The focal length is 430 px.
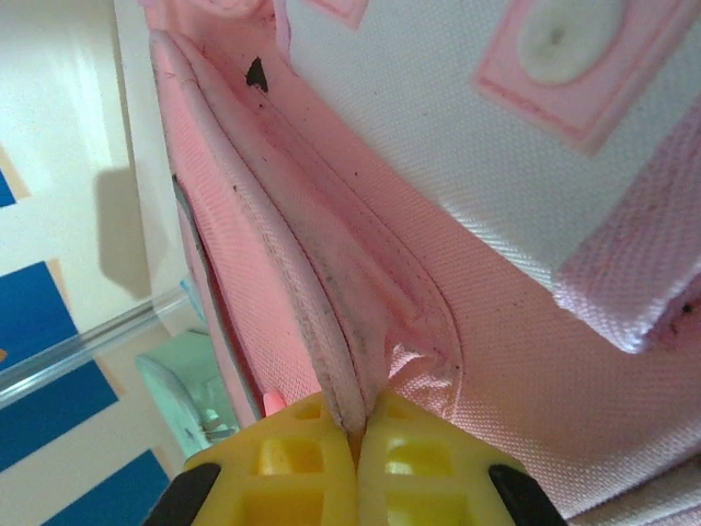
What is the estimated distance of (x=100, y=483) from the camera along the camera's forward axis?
0.714 meters

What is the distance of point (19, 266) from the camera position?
585mm

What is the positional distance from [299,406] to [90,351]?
88.4cm

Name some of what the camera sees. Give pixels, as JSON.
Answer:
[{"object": "bag", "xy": [526, 329]}]

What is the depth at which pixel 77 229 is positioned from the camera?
60.2 cm

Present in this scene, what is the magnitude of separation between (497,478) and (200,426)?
0.528 m

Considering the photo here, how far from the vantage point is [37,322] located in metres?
0.698

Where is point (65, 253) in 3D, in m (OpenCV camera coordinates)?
(-0.413, -0.014, 0.622)

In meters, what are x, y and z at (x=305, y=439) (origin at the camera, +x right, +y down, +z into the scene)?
(-0.007, 0.030, 0.072)

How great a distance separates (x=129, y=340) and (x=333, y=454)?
905 mm

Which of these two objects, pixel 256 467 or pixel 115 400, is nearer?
pixel 256 467

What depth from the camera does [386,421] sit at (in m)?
0.078

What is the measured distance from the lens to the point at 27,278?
613 millimetres

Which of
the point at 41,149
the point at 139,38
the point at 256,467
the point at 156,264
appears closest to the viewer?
the point at 256,467

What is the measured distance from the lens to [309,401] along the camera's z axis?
0.084 meters

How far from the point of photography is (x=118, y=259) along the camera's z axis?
71.0 cm

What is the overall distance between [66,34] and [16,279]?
37.0 cm

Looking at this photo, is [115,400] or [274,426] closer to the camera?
[274,426]
